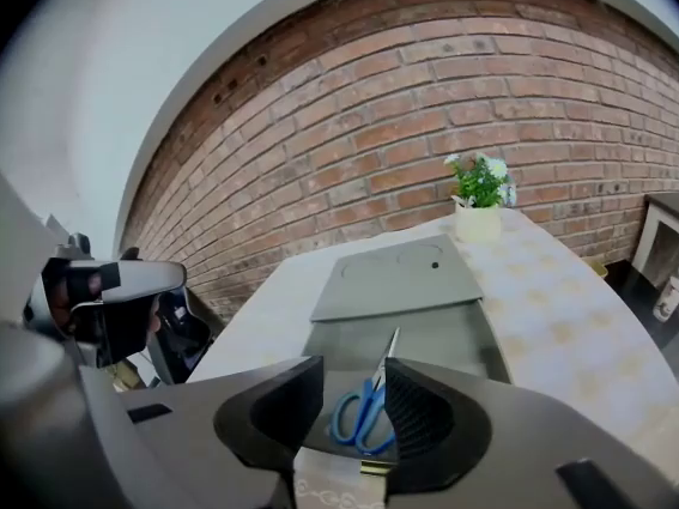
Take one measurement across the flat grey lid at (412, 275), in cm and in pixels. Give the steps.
Actual size ≈ 23.2 cm
Edge pixels: (321, 293), (466, 265)
Apparent size = √((466 - 321)² + (293 - 265)²) = 148 px
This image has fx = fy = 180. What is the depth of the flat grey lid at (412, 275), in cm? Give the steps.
Depth = focal length · actual size / apparent size = 180 · 23.2 / 148 = 28.2 cm
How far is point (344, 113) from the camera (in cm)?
37.0
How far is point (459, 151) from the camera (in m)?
0.37
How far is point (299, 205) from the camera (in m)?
0.53
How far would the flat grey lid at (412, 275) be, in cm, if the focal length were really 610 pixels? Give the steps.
Depth = focal length · actual size / apparent size = 610 · 23.2 / 148 = 95.6 cm
